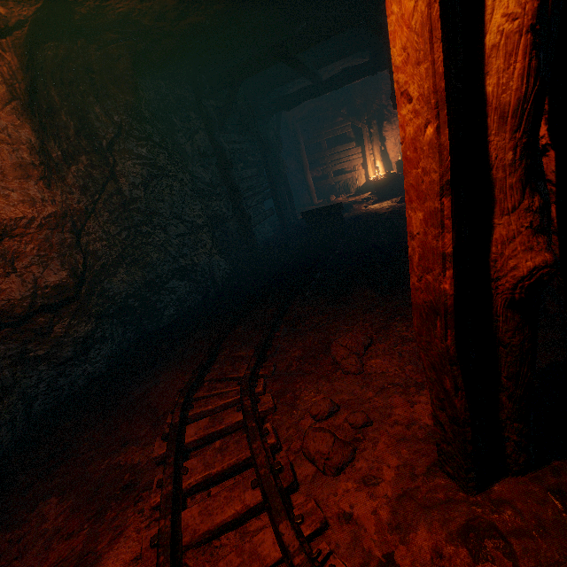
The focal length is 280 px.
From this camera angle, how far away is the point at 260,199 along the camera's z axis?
8.98 m

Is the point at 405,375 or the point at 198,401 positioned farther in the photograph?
the point at 198,401

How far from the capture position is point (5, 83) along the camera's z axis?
312 cm

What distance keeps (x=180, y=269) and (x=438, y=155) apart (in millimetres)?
5584

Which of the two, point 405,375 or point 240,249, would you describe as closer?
point 405,375

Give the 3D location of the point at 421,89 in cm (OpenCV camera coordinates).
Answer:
(47, -67, 98)

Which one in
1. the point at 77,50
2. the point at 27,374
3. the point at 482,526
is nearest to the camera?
the point at 482,526

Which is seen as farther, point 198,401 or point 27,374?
point 27,374

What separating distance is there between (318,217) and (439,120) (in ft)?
23.1

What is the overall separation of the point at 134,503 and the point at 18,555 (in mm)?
965

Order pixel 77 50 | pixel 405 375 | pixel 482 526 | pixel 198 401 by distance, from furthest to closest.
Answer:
pixel 77 50
pixel 198 401
pixel 405 375
pixel 482 526

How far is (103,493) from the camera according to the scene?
2.54 m

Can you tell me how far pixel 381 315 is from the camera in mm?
3459

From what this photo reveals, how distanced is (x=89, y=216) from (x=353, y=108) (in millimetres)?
12162

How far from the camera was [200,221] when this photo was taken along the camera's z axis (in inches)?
250

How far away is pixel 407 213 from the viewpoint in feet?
4.06

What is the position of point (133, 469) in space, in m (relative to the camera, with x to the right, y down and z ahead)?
(-1.41, 1.75, 2.66)

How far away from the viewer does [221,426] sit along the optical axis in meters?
2.66

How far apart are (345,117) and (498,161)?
13.7 m

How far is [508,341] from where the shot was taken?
1.32 metres

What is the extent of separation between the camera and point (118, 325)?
4.96 m

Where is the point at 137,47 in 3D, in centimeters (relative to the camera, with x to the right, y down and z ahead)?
(-236, -383, 460)

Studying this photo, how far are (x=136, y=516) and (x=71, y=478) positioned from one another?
1128 mm
